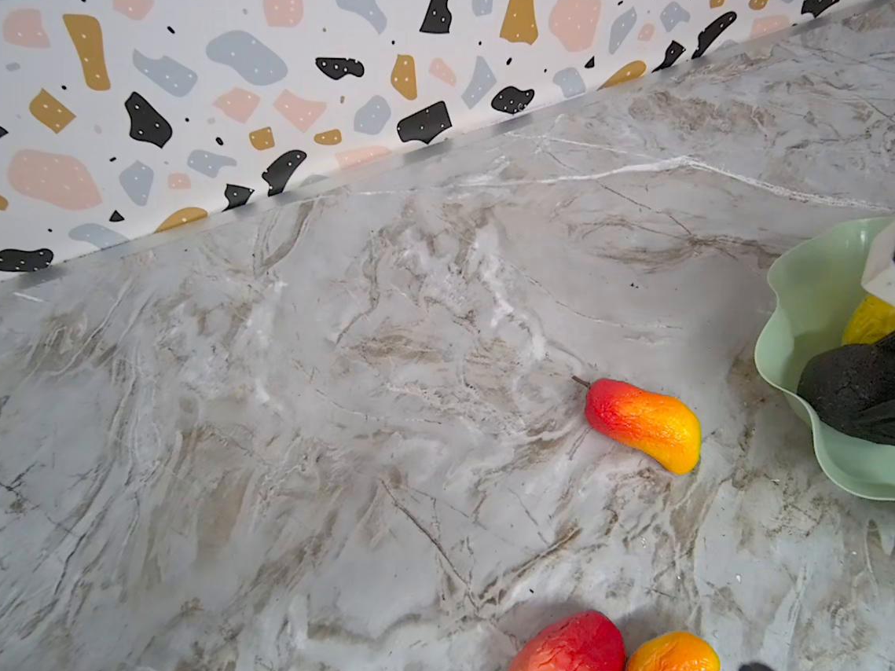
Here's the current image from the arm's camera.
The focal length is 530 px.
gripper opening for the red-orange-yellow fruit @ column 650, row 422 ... 37 millimeters.
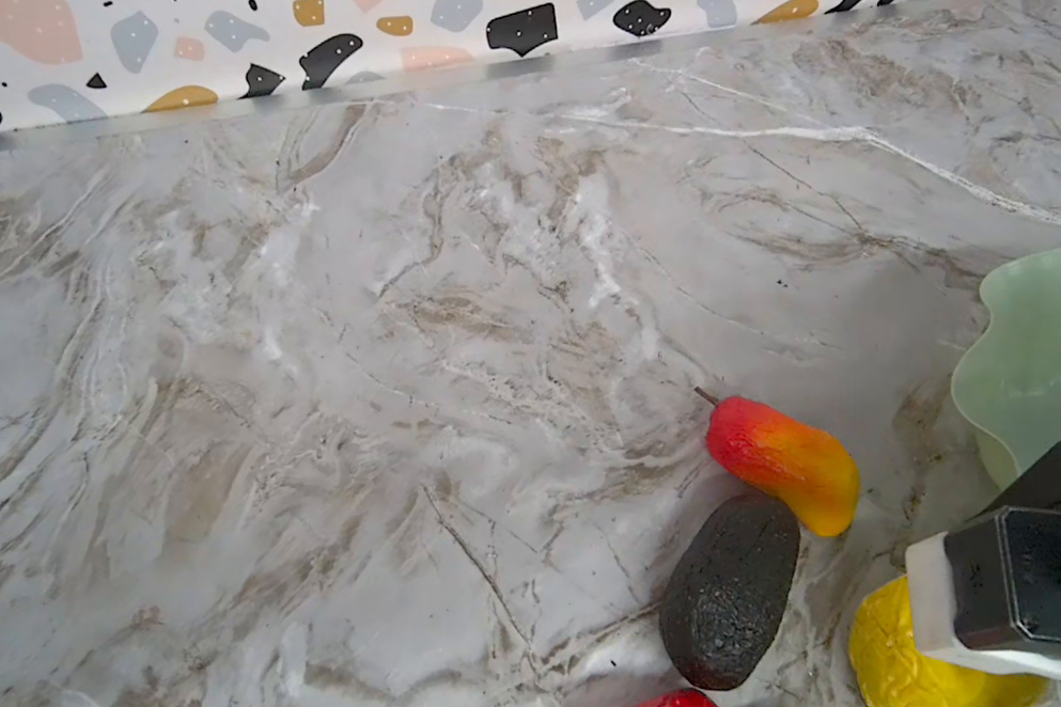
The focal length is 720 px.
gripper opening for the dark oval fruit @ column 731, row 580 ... 48 millimeters.
